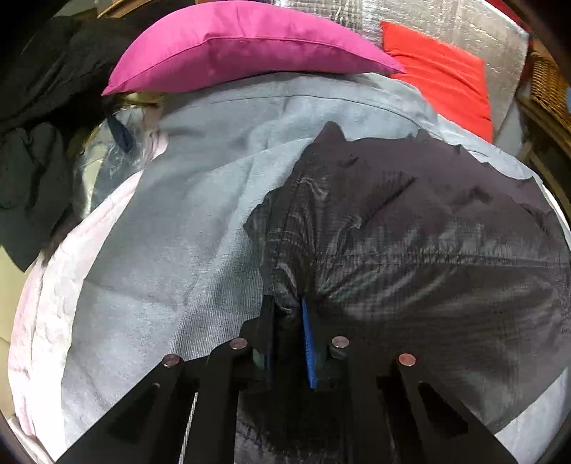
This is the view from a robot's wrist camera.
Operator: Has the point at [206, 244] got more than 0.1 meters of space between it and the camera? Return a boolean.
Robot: True
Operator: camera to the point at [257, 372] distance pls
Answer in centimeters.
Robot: Approx. 6.7 centimeters
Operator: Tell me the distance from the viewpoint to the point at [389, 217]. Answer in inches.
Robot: Approx. 5.0 inches
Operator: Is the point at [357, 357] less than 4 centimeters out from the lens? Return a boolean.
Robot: False
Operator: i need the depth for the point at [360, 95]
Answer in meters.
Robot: Approx. 0.261 meters
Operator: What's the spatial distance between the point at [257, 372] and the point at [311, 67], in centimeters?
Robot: Approx. 34.0 centimeters
